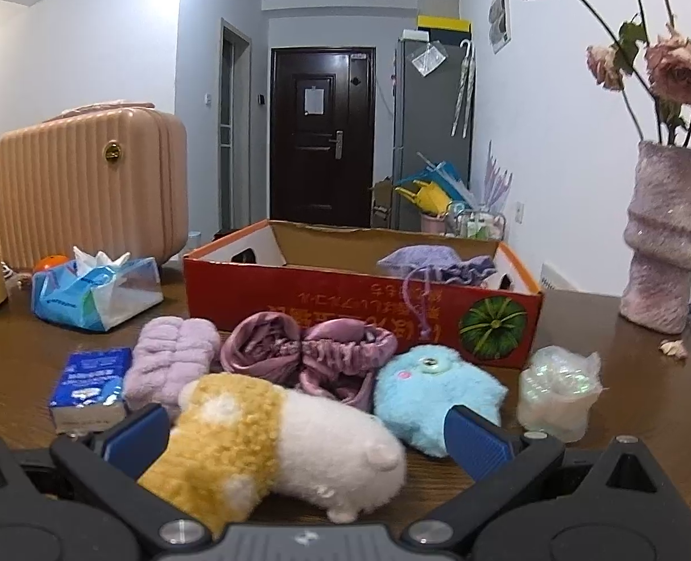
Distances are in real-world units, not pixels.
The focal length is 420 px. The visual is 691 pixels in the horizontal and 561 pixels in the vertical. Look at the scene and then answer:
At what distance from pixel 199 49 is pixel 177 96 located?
0.543 meters

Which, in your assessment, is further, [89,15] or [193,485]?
[89,15]

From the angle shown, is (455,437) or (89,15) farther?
(89,15)

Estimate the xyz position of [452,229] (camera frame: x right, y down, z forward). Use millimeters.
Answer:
(538, -255, 2065)

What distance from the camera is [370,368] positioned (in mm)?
280

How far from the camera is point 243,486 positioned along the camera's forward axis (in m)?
0.159

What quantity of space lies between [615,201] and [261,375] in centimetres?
105.1

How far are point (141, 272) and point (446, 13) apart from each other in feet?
12.145

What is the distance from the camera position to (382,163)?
4573 mm

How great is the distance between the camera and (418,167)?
289.5 centimetres

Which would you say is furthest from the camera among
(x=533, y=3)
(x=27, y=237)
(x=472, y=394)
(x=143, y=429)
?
(x=533, y=3)

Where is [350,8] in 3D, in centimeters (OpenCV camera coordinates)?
(11.4, -297.6, 393.3)

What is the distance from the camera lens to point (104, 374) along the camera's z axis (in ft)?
0.826

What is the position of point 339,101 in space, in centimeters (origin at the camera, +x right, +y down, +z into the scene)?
(-3.3, -198.4, 440.0)

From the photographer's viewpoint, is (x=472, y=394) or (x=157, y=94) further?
(x=157, y=94)

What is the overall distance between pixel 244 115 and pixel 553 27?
3170 mm

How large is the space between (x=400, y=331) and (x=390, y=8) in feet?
15.121

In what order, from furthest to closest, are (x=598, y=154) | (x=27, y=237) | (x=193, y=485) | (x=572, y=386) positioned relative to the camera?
(x=598, y=154)
(x=27, y=237)
(x=572, y=386)
(x=193, y=485)

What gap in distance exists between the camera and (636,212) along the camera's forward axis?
0.456 metres

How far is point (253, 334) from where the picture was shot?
0.907ft

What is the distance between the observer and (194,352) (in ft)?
0.858

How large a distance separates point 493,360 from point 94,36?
10.886 feet

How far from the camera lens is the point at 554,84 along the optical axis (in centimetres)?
130.4
